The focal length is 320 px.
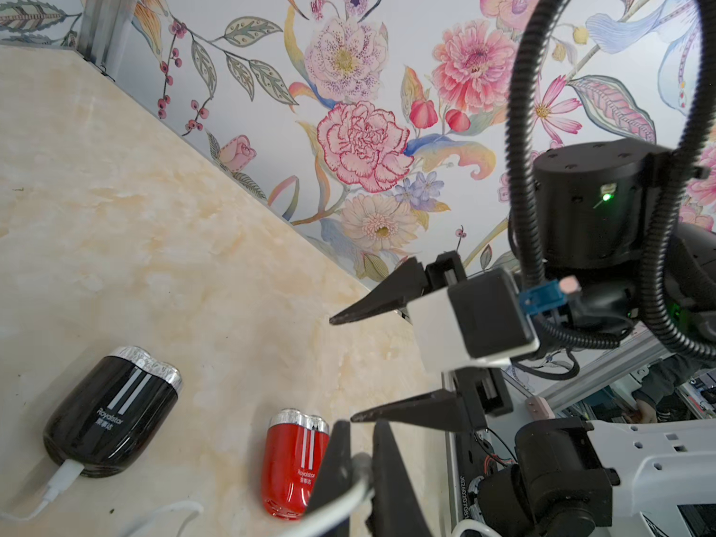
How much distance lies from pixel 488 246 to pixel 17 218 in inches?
23.36

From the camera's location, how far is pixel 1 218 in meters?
0.26

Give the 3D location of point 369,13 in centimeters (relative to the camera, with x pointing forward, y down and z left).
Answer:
(43.6, -33.4, -1.7)

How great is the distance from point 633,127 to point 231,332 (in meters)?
0.59

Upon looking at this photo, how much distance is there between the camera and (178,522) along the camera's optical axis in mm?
217

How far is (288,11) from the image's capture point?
1.480 feet

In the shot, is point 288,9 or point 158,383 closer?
point 158,383

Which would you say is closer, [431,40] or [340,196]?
[431,40]

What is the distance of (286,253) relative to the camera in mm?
467

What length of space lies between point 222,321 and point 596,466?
388 mm

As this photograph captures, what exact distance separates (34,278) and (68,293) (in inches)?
0.95

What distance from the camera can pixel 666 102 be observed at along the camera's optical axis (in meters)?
0.43

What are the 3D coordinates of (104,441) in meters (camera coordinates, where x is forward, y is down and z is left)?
(0.193, 0.095, 0.149)

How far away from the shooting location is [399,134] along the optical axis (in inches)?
19.72

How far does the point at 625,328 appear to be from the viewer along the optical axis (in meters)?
0.20

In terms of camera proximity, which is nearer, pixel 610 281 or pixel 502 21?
pixel 610 281

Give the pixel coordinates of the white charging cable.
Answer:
(347, 498)

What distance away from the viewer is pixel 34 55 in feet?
1.29
